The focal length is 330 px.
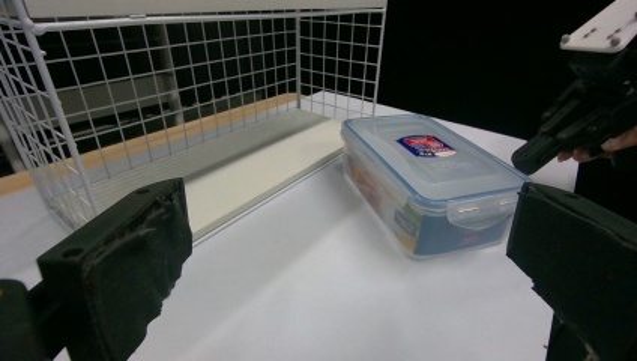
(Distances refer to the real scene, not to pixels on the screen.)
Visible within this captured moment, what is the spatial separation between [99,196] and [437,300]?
342 millimetres

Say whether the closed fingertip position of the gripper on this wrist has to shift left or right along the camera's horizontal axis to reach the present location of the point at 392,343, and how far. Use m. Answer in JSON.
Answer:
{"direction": "right", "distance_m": 0.041}

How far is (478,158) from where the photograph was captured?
1.059 ft

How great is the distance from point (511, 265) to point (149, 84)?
0.490 meters

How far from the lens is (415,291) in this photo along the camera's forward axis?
26.4 cm

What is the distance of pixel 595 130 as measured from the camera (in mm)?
290

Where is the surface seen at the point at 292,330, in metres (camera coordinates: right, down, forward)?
(-0.019, 0.106, 0.231)

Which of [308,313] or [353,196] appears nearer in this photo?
[308,313]

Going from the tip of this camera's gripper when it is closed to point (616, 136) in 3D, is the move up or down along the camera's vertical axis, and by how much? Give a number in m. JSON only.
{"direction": "up", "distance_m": 0.048}

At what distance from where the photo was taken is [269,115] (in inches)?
23.02

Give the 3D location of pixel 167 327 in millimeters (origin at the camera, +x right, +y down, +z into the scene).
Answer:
(-107, 103, 229)

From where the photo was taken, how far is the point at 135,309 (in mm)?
67

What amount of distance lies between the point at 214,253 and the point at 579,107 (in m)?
0.379

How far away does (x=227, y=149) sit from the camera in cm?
44.5

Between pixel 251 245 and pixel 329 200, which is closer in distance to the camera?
pixel 251 245

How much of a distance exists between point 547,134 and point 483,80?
404 millimetres

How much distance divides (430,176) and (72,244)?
27.1 cm

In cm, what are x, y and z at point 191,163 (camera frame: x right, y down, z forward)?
(-15.9, -2.2, 40.8)

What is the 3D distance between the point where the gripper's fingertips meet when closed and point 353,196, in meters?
0.270

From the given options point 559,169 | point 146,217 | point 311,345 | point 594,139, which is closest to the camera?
point 146,217

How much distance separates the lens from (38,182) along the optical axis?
0.335m

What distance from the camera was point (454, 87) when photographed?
711 millimetres

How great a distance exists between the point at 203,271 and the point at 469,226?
0.745 ft

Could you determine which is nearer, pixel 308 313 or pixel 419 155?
pixel 308 313

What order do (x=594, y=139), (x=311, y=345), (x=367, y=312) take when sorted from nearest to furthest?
(x=311, y=345)
(x=367, y=312)
(x=594, y=139)

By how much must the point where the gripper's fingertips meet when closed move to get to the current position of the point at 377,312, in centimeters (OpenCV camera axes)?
(3.5, 9.1, 13.2)

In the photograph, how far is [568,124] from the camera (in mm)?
322
